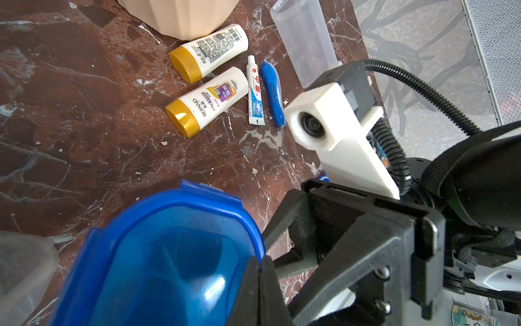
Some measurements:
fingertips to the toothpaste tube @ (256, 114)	23 centimetres
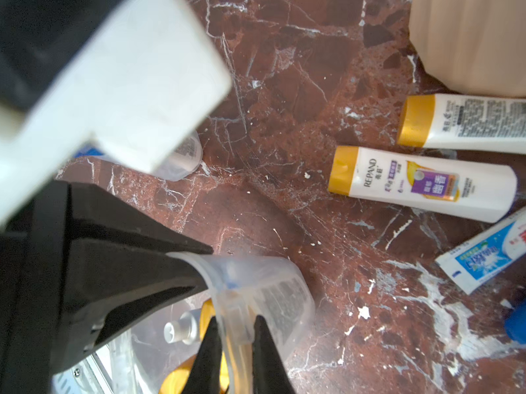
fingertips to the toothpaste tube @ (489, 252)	20 centimetres
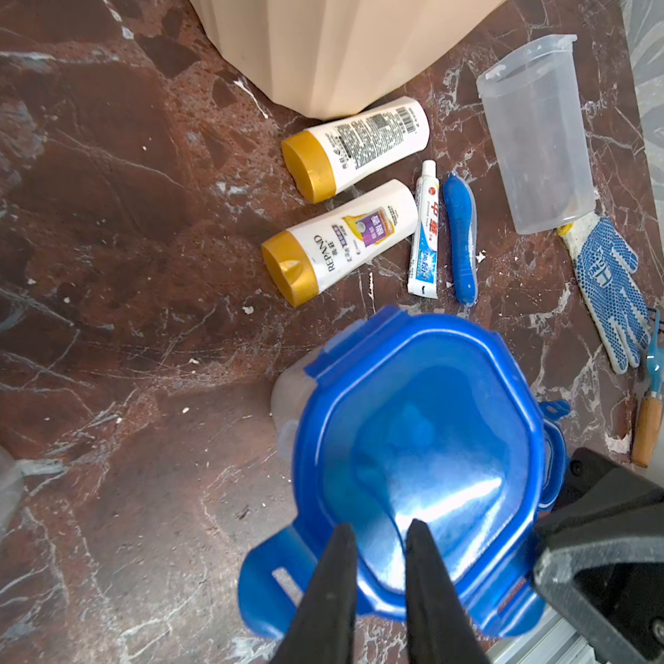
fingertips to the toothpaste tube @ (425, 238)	24 centimetres
